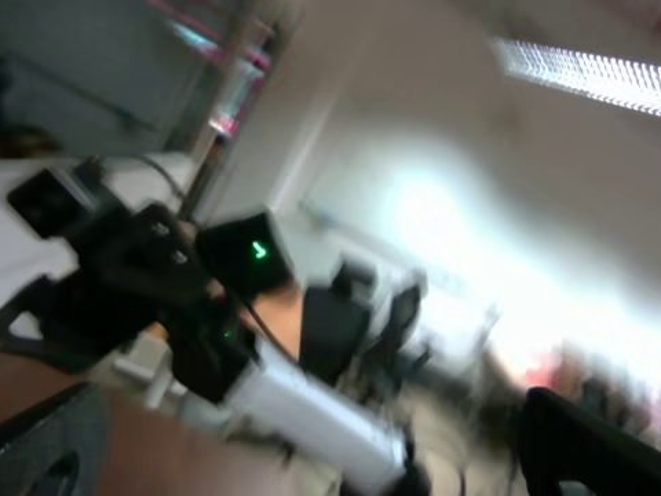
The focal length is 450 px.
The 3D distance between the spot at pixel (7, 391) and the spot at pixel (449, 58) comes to 11.0 feet.
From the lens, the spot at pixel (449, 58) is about 10.9 feet away.
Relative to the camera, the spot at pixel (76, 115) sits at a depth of 4.9 feet.
